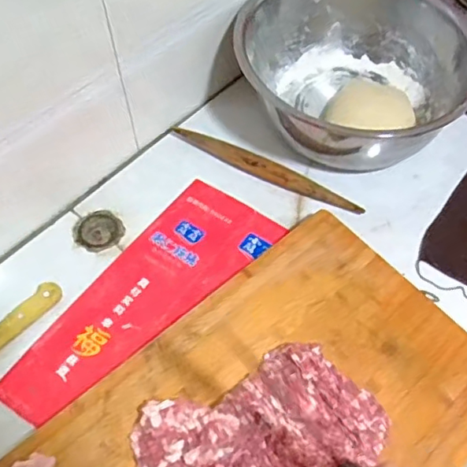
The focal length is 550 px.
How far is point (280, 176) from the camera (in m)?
0.868
